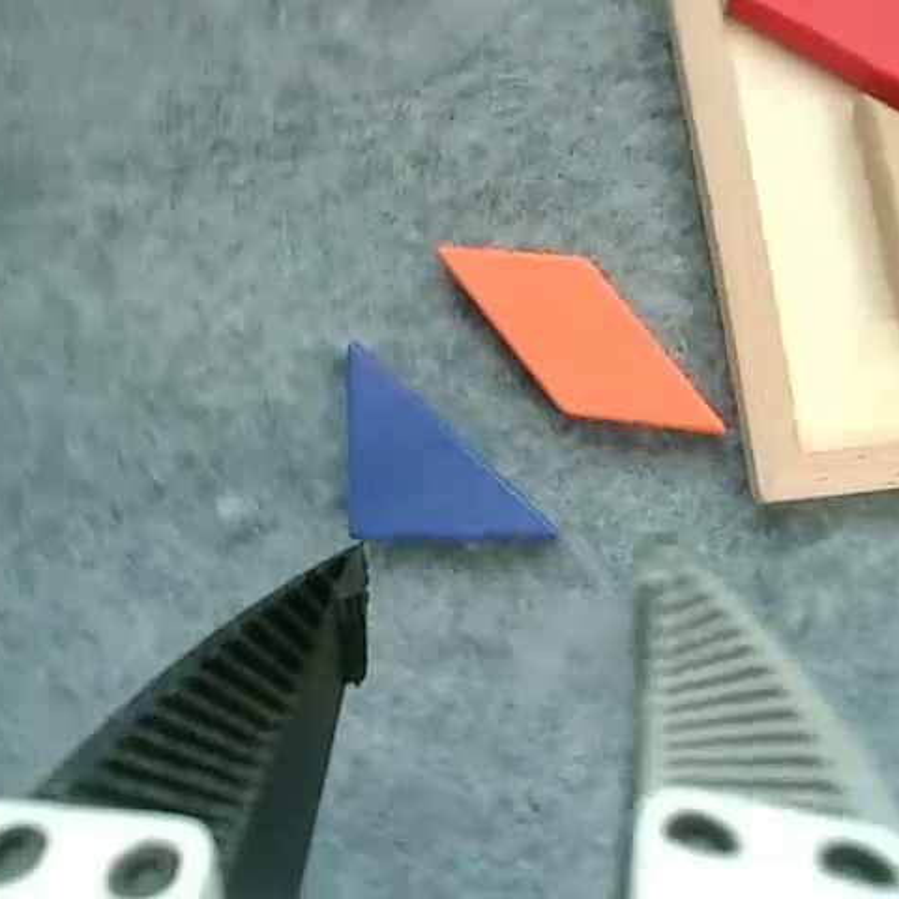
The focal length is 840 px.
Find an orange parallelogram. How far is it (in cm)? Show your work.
Position in the image: (553, 308)
Opposite edges: (535, 377), (625, 304)
Span in the image = √((625 − 535)² + (377 − 304)²) = 116 px
Real span ≈ 2.4 cm
Depth = focal length × real span ÷ span in the image = 840 × 2.4 ÷ 116 = 17.4 cm
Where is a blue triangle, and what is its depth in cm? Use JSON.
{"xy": [420, 486], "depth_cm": 18.5}
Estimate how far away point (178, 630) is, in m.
0.202
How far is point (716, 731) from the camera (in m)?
0.086
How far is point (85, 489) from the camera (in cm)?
21.0
